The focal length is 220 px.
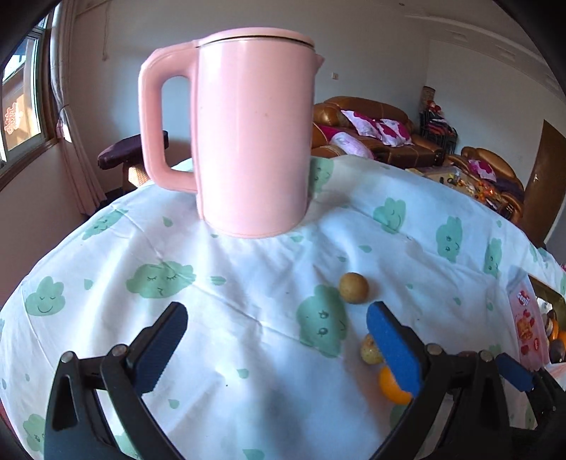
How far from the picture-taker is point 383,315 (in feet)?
0.29

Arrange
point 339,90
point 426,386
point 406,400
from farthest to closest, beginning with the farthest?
point 339,90 → point 406,400 → point 426,386

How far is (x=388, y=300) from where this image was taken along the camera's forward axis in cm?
17.2

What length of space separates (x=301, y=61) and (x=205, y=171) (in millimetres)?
143

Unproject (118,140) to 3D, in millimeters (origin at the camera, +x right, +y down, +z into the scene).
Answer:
(-1475, -945, 1448)

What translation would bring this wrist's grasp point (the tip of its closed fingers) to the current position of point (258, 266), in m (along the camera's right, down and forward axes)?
(-0.017, -0.011, 0.072)

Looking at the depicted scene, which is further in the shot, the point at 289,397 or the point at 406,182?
the point at 406,182

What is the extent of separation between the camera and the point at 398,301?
6.73 inches

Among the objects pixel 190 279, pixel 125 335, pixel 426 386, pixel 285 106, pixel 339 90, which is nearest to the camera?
pixel 426 386

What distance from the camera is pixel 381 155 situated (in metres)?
1.83

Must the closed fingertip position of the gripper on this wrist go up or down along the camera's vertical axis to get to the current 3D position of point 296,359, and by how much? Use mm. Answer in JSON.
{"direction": "down", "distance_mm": 47}

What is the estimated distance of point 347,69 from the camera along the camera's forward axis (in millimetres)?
2010

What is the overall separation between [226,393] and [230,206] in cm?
17.3

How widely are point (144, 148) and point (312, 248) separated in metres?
0.21

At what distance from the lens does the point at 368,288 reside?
169mm

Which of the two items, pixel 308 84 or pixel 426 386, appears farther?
pixel 308 84

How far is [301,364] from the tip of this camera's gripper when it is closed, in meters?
0.05

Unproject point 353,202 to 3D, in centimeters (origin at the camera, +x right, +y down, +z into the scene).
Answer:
(10.1, -5.2, 27.0)

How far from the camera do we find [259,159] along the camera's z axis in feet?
0.62

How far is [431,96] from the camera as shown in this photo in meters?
2.66

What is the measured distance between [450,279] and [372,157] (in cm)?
123.8

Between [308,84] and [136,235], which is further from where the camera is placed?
[136,235]

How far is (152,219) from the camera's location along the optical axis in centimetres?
21.5

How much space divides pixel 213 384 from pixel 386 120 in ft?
10.28

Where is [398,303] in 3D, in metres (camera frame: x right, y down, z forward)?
(0.110, 0.056, 0.169)

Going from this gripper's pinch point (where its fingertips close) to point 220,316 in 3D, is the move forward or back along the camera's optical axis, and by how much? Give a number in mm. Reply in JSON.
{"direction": "forward", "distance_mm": 29}

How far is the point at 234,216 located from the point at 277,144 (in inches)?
3.39
